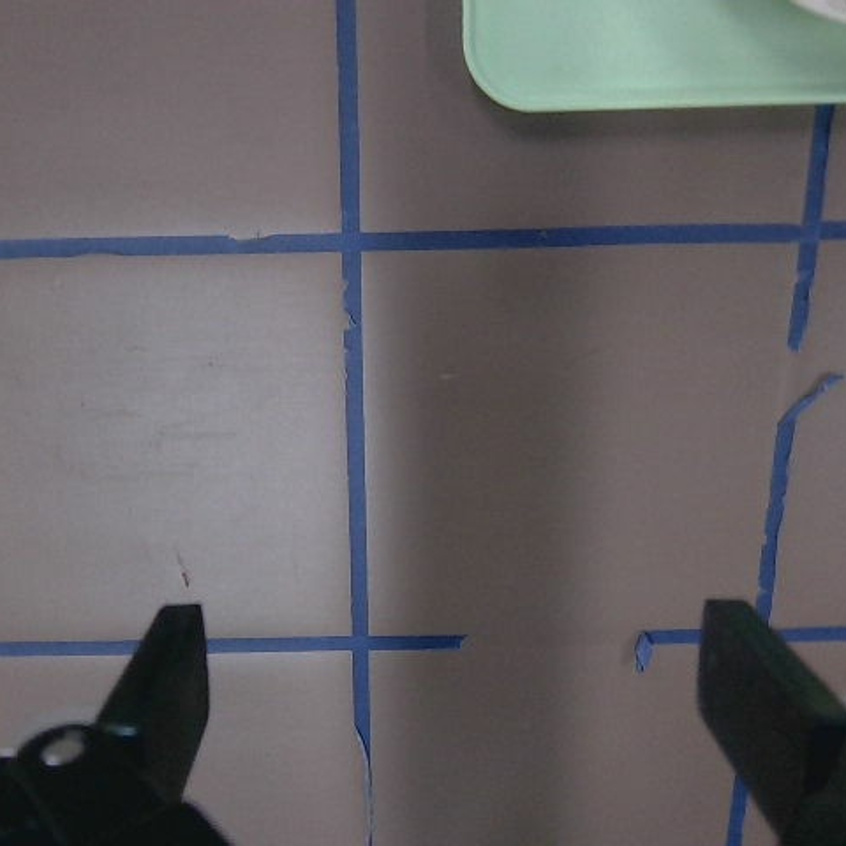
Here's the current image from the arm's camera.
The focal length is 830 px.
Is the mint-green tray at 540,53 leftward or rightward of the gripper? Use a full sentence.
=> Aligning the TCP with the mint-green tray at 540,53 requires a shift to the right.
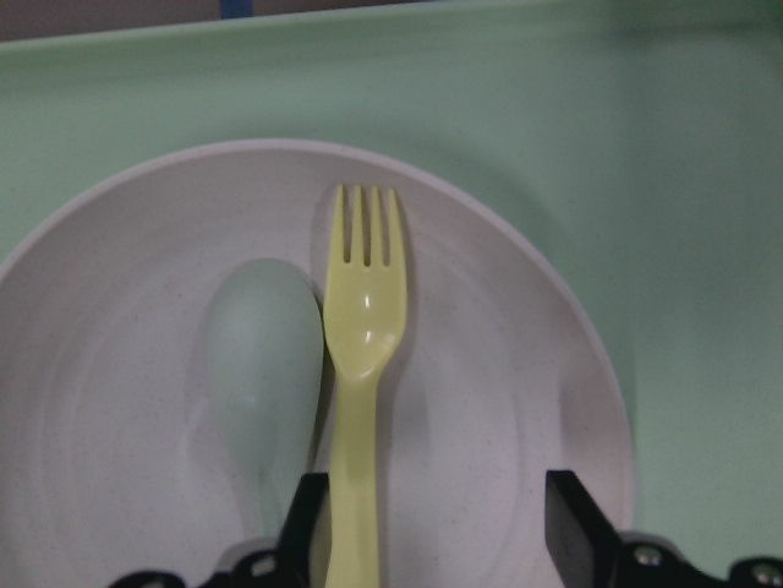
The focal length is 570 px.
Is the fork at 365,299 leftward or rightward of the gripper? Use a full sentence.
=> Aligning the TCP with the fork at 365,299 requires a shift to the left.
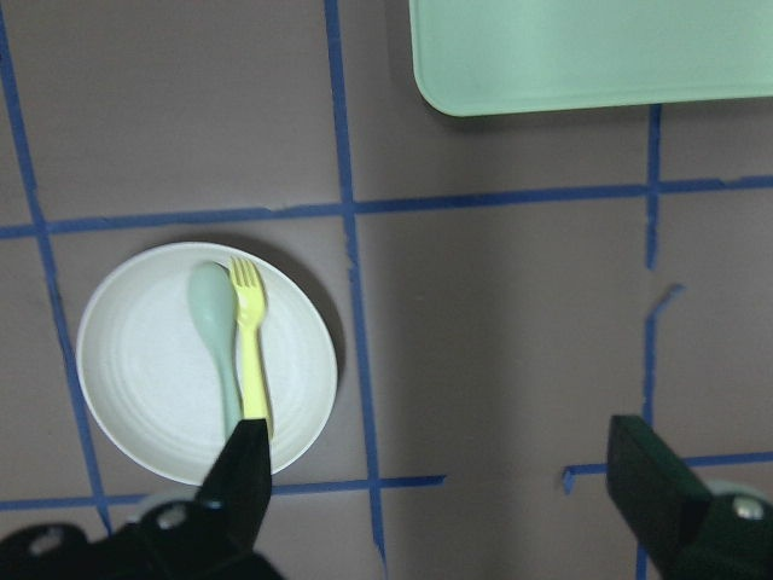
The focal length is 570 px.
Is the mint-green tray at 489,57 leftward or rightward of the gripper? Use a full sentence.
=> Aligning the TCP with the mint-green tray at 489,57 requires a shift to the right.
